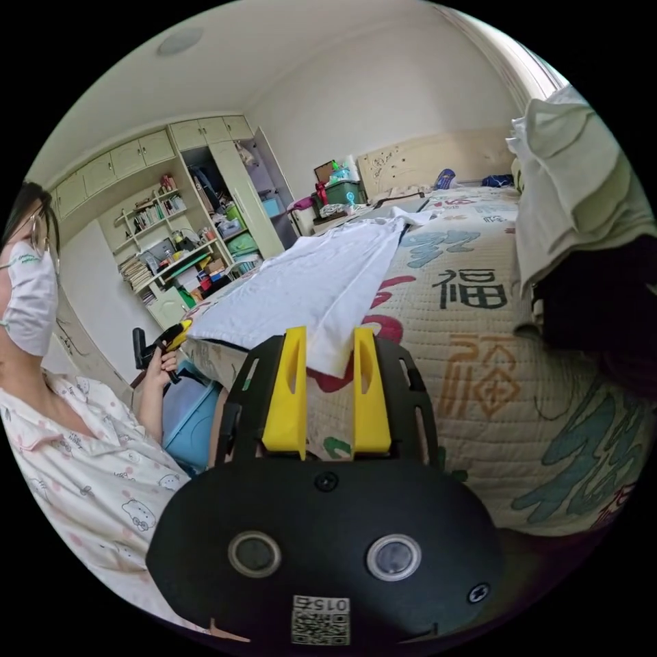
Which of pixel <382, 185> and pixel <200, 282> is at the front, depth-wise?
Pixel <382, 185>

Tell me the distance from the viewpoint to pixel <304, 212>. Report lengths in cm.
301 centimeters

What's the depth of pixel <445, 187> in this frame, in cm?
182 centimeters

If I'm looking through this camera, how far away is pixel <278, 166>, in cm?
294 centimeters

What distance separates pixel <331, 173> from the camera, in cm?
267 centimeters

Please give distance of pixel <200, 282> from pixel <445, 187>. Report lengths in cm.
420 centimeters

Is pixel <372, 200> less than 100 centimeters out from the lens? True or false?
False

Give the 3D distance separating pixel <304, 212> and pixel <382, 185>. Report lengths in cm.
142 centimeters

